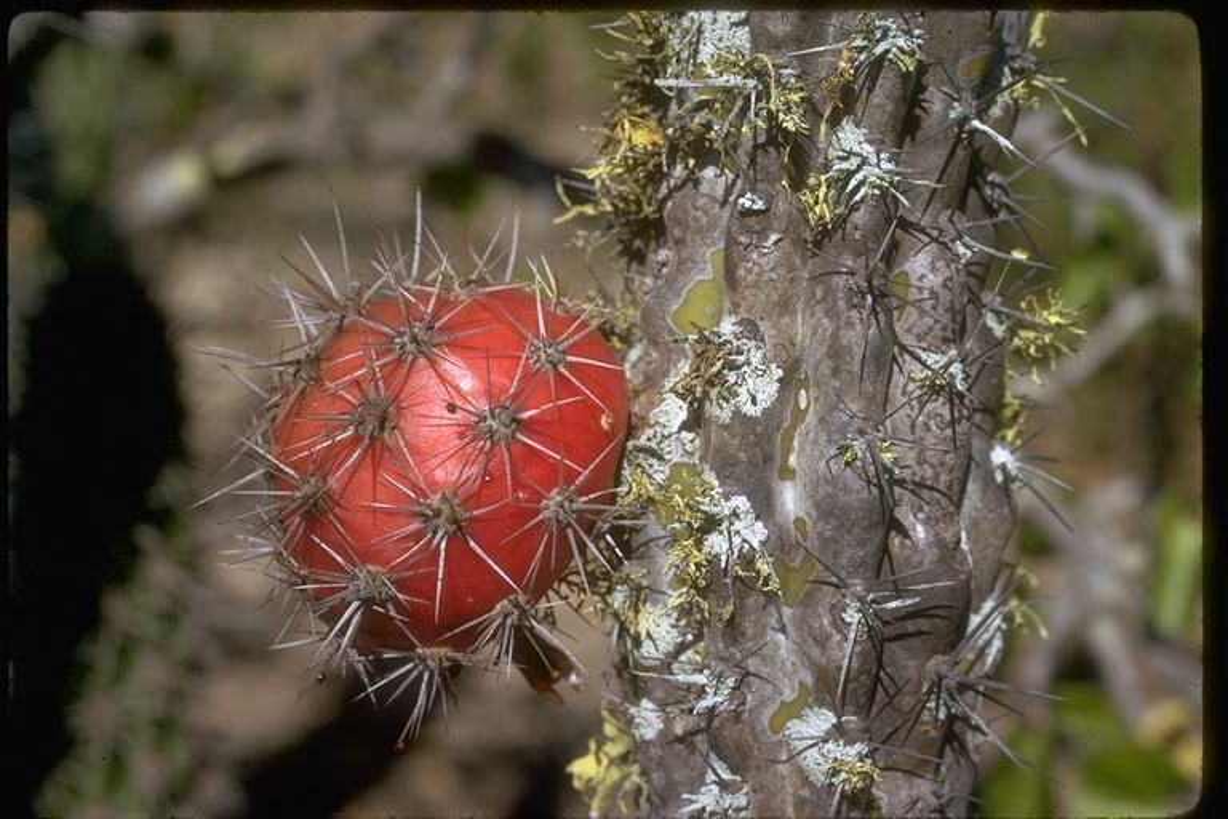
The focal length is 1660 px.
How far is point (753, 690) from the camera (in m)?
0.257
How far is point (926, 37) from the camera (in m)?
0.245
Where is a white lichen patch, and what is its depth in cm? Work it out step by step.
Location: (728, 373)
Edges: (691, 357), (776, 394)
Apparent size = sqrt((776 - 691)^2 + (394 - 357)^2) = 93 px
Actual size ≈ 1.4 cm
Depth = focal length * actual size / apparent size = 1660 * 1.4 / 93 = 25.0 cm
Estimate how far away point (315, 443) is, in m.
0.248
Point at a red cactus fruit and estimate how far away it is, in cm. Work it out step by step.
Location: (440, 459)
Edges: (322, 613), (558, 306)
Apparent size = sqrt((558 - 322)^2 + (613 - 306)^2) = 387 px
Actual size ≈ 5.8 cm
Depth = focal length * actual size / apparent size = 1660 * 5.8 / 387 = 24.9 cm
